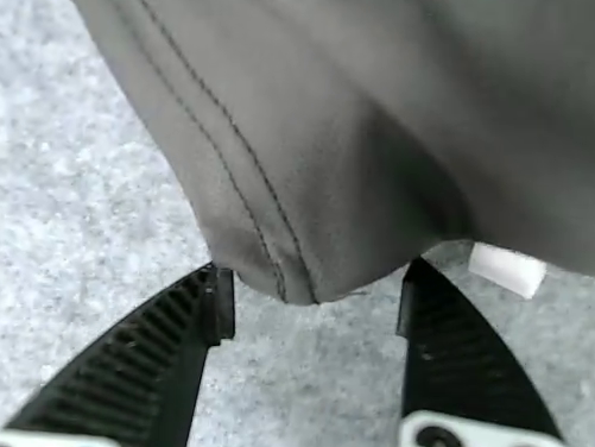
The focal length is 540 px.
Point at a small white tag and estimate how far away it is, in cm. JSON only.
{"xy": [506, 269], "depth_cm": 12.6}
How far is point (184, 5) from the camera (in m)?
0.10
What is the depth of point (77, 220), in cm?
12.5
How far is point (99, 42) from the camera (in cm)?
10.3
